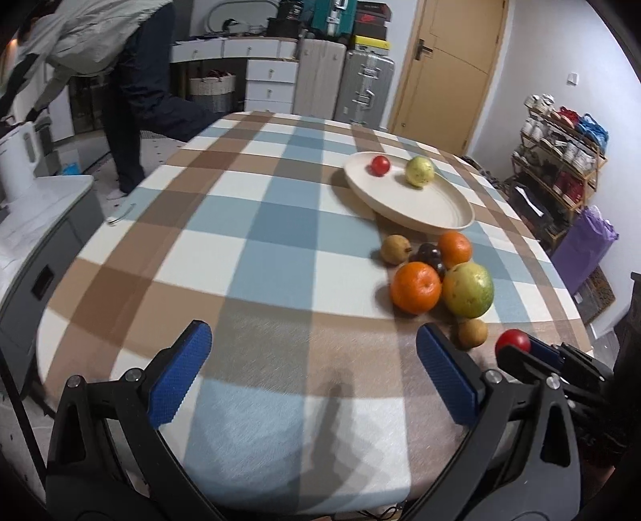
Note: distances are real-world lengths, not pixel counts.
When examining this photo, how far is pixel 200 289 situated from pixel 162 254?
0.063 m

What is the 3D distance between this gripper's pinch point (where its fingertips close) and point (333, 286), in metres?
0.094

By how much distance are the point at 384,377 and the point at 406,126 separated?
2.626m

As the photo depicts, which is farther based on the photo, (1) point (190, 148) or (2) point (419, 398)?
(1) point (190, 148)

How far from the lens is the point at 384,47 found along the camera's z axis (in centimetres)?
137.9

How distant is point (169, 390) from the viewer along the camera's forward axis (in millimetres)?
66

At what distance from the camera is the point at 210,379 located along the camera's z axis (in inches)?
5.64

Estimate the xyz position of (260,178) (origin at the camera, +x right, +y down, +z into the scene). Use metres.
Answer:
(-0.078, -0.106, 0.342)

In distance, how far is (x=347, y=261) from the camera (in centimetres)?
24.9

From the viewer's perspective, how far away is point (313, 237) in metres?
0.266

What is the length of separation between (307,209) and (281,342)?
176 mm

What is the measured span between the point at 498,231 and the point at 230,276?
45.5cm

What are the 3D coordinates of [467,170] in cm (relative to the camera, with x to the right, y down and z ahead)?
(44.7, -23.5, 59.0)

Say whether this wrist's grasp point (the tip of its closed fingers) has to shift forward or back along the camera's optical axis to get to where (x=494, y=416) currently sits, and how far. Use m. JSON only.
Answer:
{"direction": "back", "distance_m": 0.086}

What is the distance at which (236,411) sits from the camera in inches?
5.17

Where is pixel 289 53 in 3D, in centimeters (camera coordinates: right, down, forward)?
(-18.4, -148.9, 140.3)

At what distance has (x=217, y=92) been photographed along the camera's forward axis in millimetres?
1593

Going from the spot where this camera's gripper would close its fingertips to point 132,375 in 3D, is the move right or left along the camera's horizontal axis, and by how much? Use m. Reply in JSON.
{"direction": "left", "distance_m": 0.063}

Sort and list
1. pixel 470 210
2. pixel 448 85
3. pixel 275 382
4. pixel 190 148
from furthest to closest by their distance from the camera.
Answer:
pixel 448 85 → pixel 190 148 → pixel 470 210 → pixel 275 382

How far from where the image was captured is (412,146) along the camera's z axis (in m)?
0.624

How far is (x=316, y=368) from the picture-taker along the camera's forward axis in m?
0.165

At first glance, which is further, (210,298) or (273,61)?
(273,61)

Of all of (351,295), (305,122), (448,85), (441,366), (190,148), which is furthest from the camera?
(448,85)

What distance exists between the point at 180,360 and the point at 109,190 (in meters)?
1.604

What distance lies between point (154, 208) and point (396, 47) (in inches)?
98.45

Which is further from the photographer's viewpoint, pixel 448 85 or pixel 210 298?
pixel 448 85

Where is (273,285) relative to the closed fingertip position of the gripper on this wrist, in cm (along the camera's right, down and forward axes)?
(-3.5, -0.5, 8.1)
